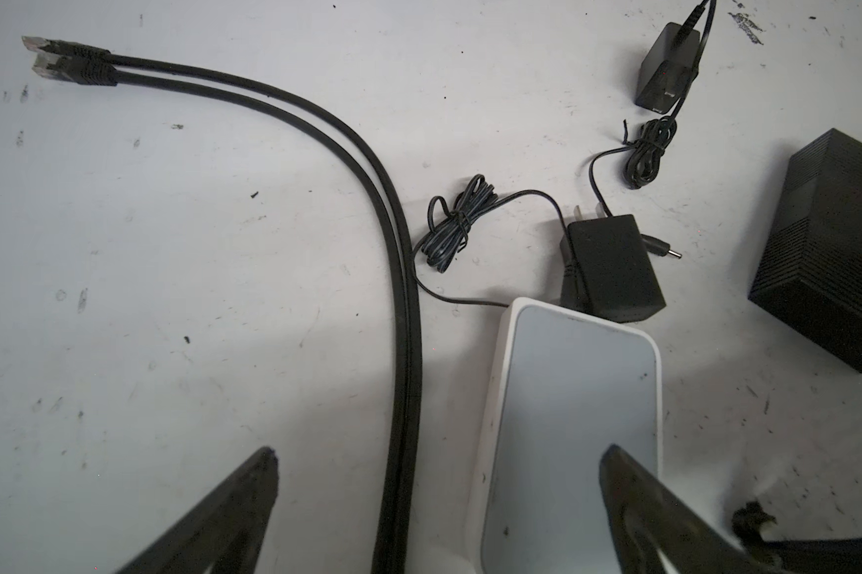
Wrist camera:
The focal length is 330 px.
Q: Is the fingertip distance to the ribbed black box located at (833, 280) shorter than 9.2 cm? (yes/no)
A: no
Q: What's the camera's distance to the black adapter located at (609, 286) (cm)? No need to be exact. Just the number.
A: 16
Q: In this picture, the black adapter located at (609, 286) is left of the gripper or right?
A: right
